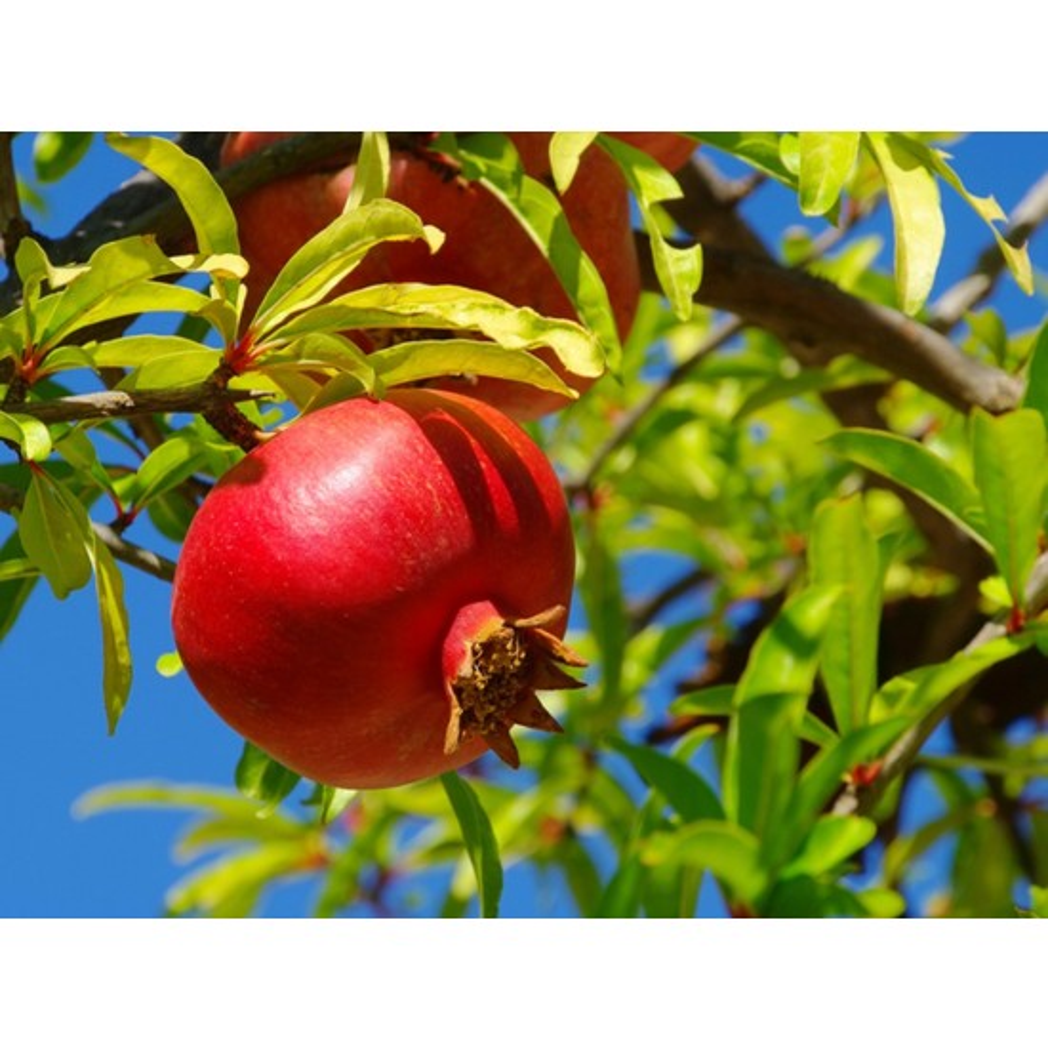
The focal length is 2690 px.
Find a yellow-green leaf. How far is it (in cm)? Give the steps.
Location: (911, 216)
Edges: (898, 134), (923, 303)
Apparent size = √((923 − 898)² + (303 − 134)²) = 171 px
Real size ≈ 4.3 cm
Depth = focal length × real size / apparent size = 2690 × 4.3 / 171 = 67.6 cm
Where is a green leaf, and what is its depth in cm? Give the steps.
Location: (456, 319)
Edges: (284, 326), (597, 342)
Apparent size = √((597 − 284)² + (342 − 326)²) = 313 px
Real size ≈ 6.9 cm
Depth = focal length × real size / apparent size = 2690 × 6.9 / 313 = 59.3 cm
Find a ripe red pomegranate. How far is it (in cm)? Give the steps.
Location: (382, 591)
Edges: (210, 702), (553, 477)
Apparent size = √((553 − 210)² + (702 − 477)²) = 410 px
Real size ≈ 8.8 cm
Depth = focal length × real size / apparent size = 2690 × 8.8 / 410 = 57.7 cm
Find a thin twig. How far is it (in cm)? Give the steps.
Location: (136, 403)
Edges: (18, 412), (271, 395)
Apparent size = √((271 − 18)² + (412 − 395)²) = 254 px
Real size ≈ 5.5 cm
Depth = focal length × real size / apparent size = 2690 × 5.5 / 254 = 58.2 cm
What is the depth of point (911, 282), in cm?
65.1
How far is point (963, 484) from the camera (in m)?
0.736
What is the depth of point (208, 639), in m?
0.582
